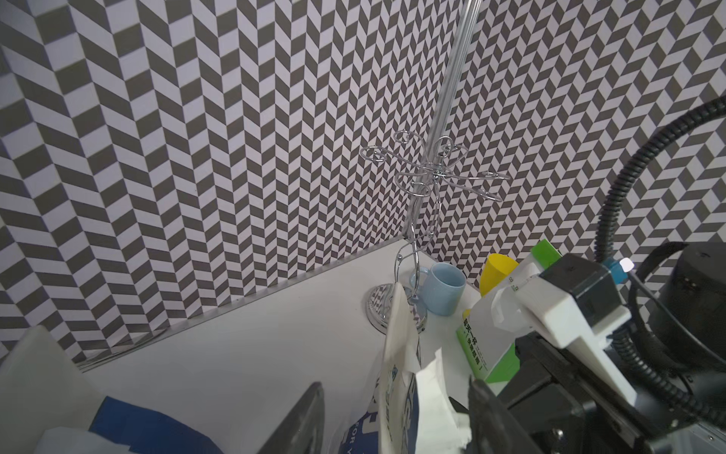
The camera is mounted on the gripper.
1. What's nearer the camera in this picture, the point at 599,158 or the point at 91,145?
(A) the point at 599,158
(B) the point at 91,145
(B)
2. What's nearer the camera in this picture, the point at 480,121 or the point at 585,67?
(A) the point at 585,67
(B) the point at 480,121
(A)
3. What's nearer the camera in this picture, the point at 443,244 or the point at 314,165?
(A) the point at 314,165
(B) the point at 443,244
(A)
